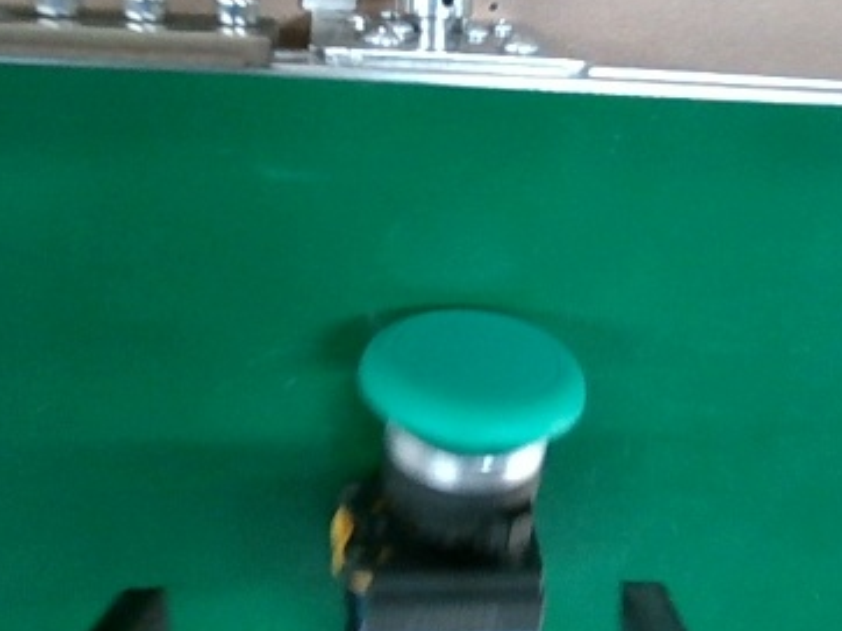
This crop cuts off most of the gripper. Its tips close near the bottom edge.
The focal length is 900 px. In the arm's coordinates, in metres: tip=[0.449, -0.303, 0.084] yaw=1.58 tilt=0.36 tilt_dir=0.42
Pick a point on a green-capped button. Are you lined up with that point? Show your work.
Green-capped button: pixel (459, 511)
Where the gripper would land: (397, 616)
Offset right in the picture ≈ 0.013 m
Offset up in the picture ≈ 0.017 m
Picture right, in the arm's axes = (cos(yaw), sin(yaw)) = (cos(1.58), sin(1.58)) = (-0.009, 1.000)
Picture up, in the arm's axes = (-sin(yaw), cos(yaw)) = (-1.000, -0.009)
Move = offset right * picture right + offset up * picture up = 0.013 * (-0.009, 1.000) + 0.017 * (-1.000, -0.009) = (-0.017, 0.013) m
Goal = tip + move = (0.449, -0.303) + (-0.017, 0.013) = (0.432, -0.290) m
Length of the move = sqrt((-0.017)^2 + 0.013^2) = 0.021 m
Lined up (within 0.02 m)? 0.021 >= 0.02, so no
